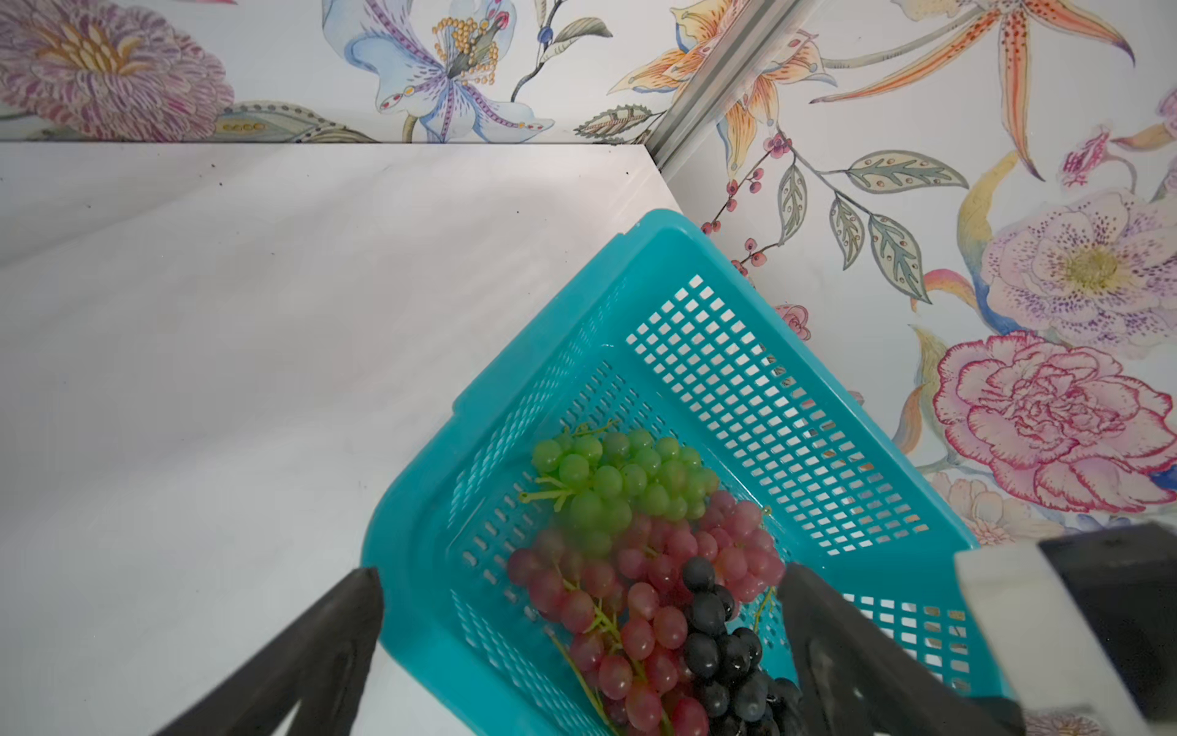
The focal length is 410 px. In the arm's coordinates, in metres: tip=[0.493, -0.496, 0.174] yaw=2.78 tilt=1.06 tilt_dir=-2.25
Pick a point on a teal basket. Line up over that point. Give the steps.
Teal basket: at (659, 348)
Where the gripper would land: (434, 599)
Gap right in the image ≈ 0.133 m
Gap up in the image ≈ 0.159 m
Image right, in the arm's axes = (cos(yaw), sin(yaw)) = (cos(2.78), sin(2.78)) = (-0.935, 0.354)
Image up, in the arm's axes = (-sin(yaw), cos(yaw)) = (-0.354, -0.935)
Move = gap right × image right + gap up × image up = 0.133 × (-0.935, 0.354) + 0.159 × (-0.354, -0.935) = (-0.181, -0.102) m
Goal = tip + move = (0.493, -0.496) + (-0.181, -0.102) = (0.312, -0.598) m
Length of the move = √((-0.181)² + (-0.102)²) = 0.208 m
Lined up already (within 0.02 m)? 0.208 ≥ 0.02, so no
